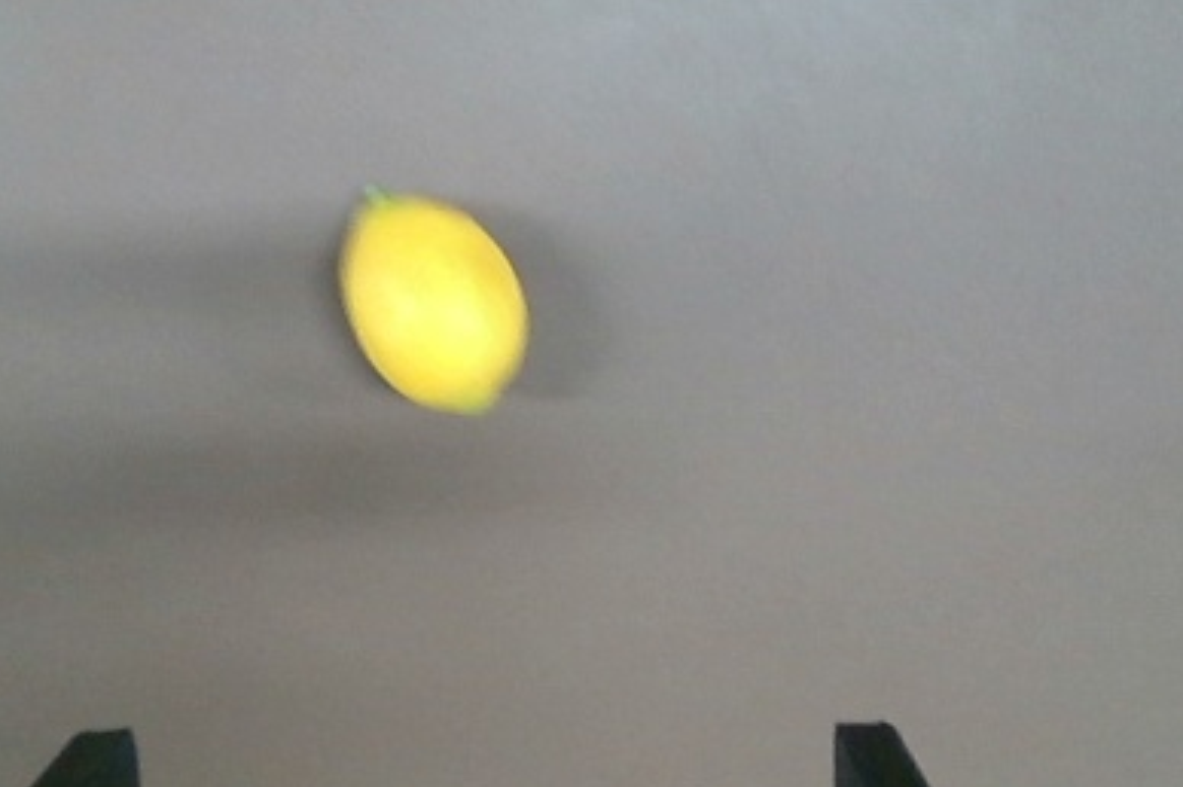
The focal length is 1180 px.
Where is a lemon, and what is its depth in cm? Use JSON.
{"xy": [434, 306], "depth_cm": 43.1}
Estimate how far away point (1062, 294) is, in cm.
48.3
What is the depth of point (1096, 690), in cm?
51.8
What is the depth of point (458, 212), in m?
0.468
